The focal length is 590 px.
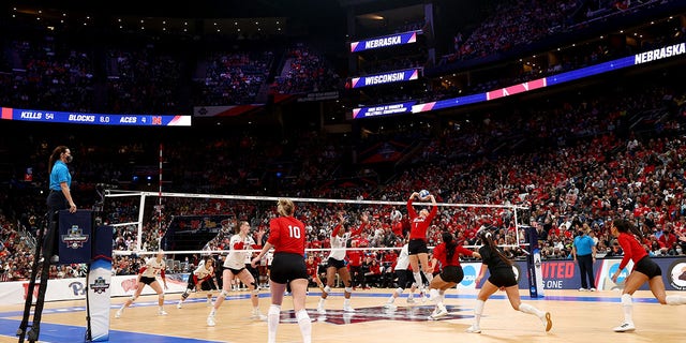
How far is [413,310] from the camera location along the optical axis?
14.4 metres

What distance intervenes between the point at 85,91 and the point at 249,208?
610 inches

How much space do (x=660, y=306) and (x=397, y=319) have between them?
6.65 metres

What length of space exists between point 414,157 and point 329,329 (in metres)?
34.6

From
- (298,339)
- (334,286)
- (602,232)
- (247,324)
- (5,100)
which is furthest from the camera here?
(5,100)

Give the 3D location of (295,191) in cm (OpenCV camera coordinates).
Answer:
(-368, 153, 4566)

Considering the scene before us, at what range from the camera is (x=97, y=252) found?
417 inches

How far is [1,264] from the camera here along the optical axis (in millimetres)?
27391

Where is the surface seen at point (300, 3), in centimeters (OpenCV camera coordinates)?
(-373, -1479, 5219)

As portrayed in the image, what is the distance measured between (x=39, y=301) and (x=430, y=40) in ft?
137

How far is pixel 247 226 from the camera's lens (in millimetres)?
13453

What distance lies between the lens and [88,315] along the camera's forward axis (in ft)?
33.9

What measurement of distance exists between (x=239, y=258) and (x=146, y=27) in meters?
44.2

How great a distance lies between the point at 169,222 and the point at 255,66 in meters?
18.1

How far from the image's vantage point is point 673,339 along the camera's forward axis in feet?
27.9

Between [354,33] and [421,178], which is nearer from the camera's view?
[421,178]

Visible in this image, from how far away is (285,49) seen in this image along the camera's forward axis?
53500mm

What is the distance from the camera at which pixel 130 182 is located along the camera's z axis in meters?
46.0

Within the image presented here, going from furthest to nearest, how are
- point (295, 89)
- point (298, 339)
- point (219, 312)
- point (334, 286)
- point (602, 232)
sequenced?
point (295, 89) > point (334, 286) > point (602, 232) > point (219, 312) > point (298, 339)

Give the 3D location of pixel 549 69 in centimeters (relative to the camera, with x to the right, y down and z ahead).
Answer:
(1329, -659, 3812)

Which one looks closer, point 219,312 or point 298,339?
point 298,339

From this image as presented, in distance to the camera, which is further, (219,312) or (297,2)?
(297,2)

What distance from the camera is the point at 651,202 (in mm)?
23766
